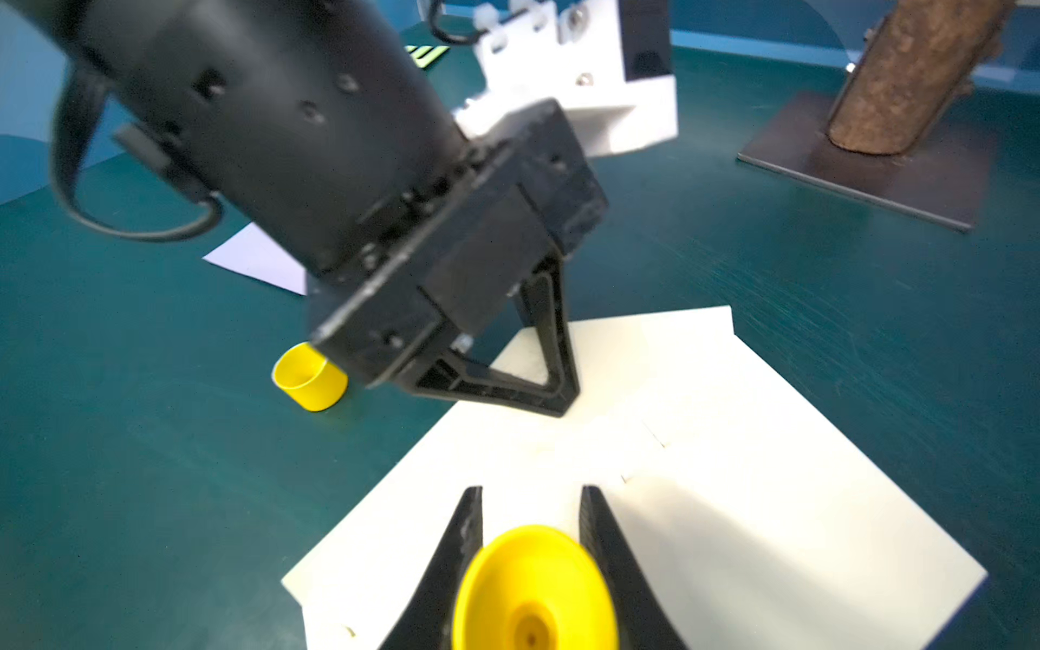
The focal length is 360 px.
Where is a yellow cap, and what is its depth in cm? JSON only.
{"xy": [310, 376], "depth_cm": 20.3}
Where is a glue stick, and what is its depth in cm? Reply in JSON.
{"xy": [534, 585], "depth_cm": 7.1}
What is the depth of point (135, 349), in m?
0.236
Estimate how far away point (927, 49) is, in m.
0.236
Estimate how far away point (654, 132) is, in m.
0.129
